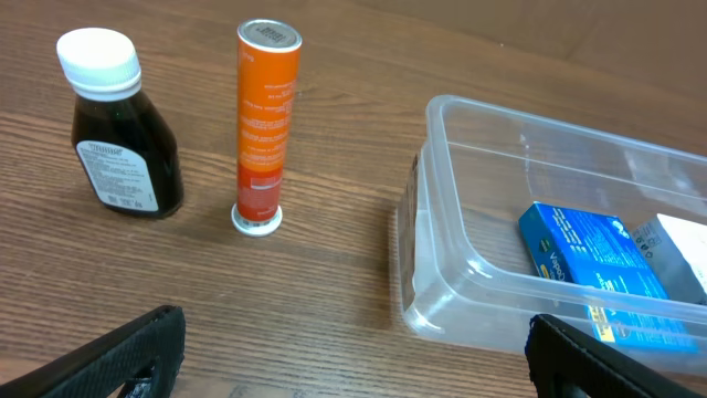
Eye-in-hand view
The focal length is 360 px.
(1) Which is nearer to the fingertips of the gripper, the white cap at (96, 53) or the orange tube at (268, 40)?
Solution: The orange tube
(2) Determine the left-right offset of the container at (504, 158) from the fingertips. A rough figure will do.
Solution: Right 0.11 meters
(3) Is the dark brown bottle located at the right of the gripper, in this picture? (Y/N)
Solution: N
(4) Based on the wrist camera, what up or down move of the end effector aligns it with the dark brown bottle? A rough figure will do.
Solution: Up 0.02 meters
(5) How far should I advance the hand so its fingertips are level with the dark brown bottle? A rough figure will do.
Solution: Roughly 0.11 meters
